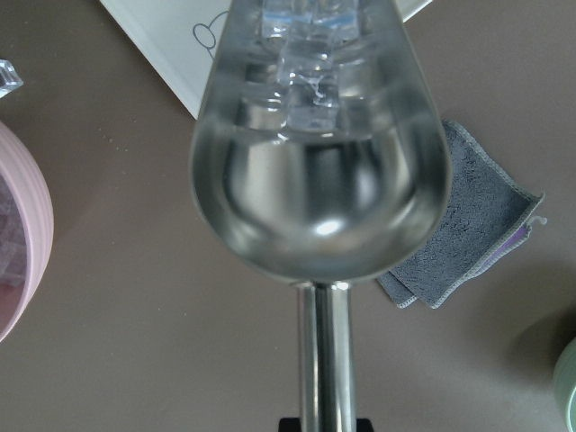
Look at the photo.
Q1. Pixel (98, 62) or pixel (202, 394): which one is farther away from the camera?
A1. pixel (202, 394)

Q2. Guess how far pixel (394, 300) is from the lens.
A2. 36.9cm

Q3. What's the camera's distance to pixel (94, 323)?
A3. 36.9cm

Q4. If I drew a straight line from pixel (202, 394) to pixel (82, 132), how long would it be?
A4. 25.8cm

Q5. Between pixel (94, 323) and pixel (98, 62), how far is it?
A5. 22.0cm

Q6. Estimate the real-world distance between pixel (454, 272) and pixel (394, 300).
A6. 5.7cm

